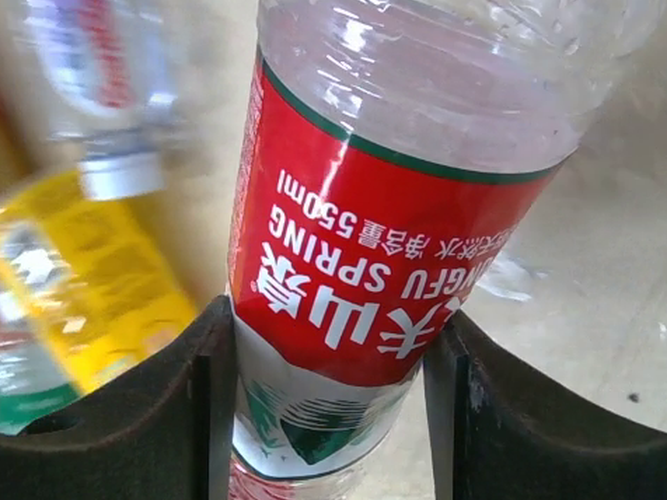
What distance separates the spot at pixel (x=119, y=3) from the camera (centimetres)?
24.5 cm
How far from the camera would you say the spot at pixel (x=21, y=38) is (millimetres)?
335 mm
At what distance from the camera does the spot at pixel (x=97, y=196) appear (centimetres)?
26.6 cm
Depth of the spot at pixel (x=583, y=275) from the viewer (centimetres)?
20.3 cm
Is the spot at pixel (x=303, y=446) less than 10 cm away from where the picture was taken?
No
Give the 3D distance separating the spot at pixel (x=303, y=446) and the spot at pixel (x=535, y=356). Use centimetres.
11.8 cm
